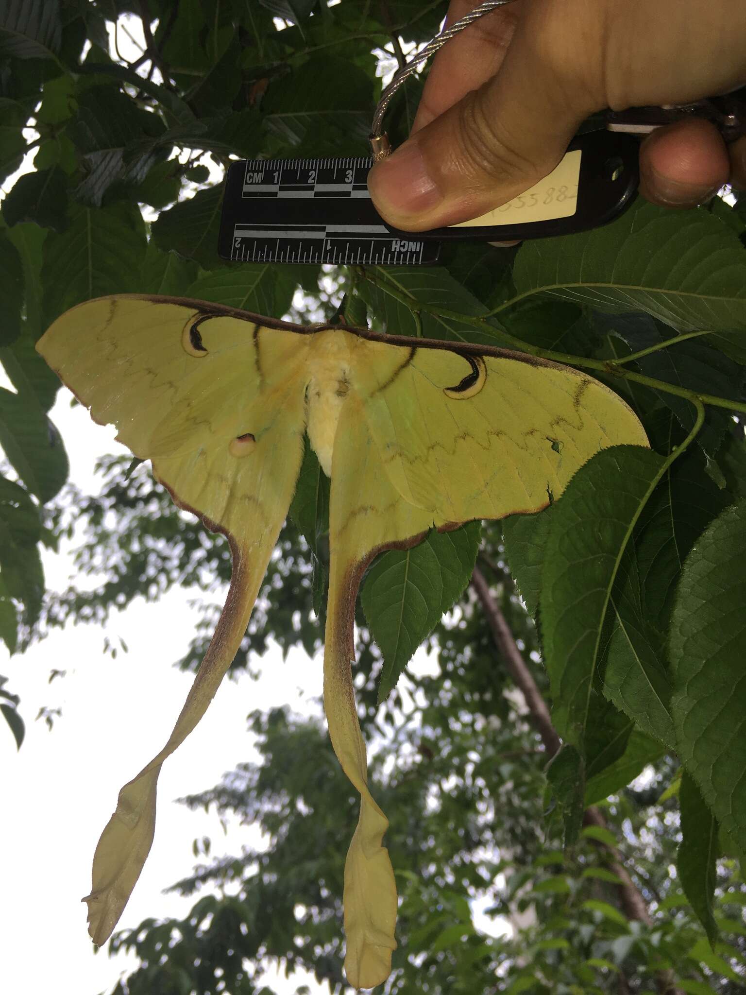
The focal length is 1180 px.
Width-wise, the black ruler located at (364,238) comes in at 1.3 in.
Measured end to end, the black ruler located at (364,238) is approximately 4.8 in.
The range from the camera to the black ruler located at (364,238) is 13.7 in.
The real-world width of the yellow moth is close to 6.5 in.
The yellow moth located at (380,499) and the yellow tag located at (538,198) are 4.1 in apart.
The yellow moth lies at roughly 12.0 in from the camera.
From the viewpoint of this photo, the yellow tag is 13.3 in away.
